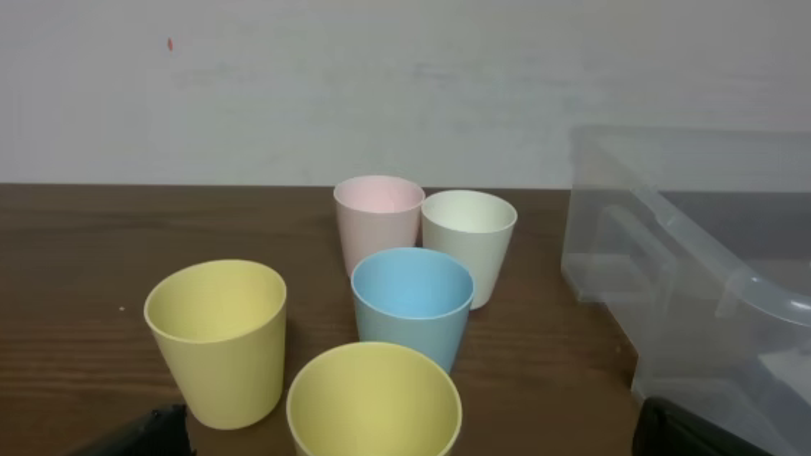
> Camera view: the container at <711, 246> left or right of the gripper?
The answer is right.
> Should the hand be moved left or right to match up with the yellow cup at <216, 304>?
Hmm, left.
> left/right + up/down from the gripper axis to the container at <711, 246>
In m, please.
You'd move 0.163 metres to the right and 0.029 metres down.
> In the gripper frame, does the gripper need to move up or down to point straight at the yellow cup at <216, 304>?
Go down.
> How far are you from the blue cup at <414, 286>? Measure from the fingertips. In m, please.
Looks like 0.227 metres.
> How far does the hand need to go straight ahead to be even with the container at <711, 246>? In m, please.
0.153 metres.
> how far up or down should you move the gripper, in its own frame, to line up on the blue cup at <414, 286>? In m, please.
The up/down offset of the blue cup at <414, 286> from the tool axis, in the end effector's frame, is 0.086 metres down.
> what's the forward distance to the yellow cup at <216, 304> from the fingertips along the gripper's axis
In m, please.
Roughly 0.180 metres ahead of the tips.
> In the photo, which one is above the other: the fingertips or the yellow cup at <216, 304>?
In the photo, the yellow cup at <216, 304> is above the fingertips.
